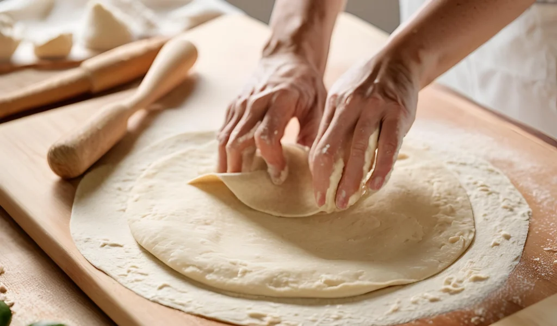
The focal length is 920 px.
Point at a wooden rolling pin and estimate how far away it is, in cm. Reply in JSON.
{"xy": [120, 111], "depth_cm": 98.8}
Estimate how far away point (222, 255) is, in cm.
82.7
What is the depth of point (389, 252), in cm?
84.3
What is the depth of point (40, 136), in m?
1.000
